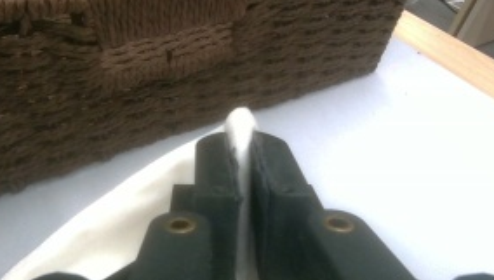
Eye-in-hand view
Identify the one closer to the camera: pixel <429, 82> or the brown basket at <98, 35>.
The brown basket at <98, 35> is nearer.
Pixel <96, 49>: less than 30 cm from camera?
yep
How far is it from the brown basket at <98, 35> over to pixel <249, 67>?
It's about 11.2 cm.
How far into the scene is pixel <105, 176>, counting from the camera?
22.6 cm or so.
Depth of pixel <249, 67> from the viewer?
Estimated at 25.7 cm.
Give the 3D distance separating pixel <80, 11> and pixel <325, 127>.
About 18.5 cm, straight-line.
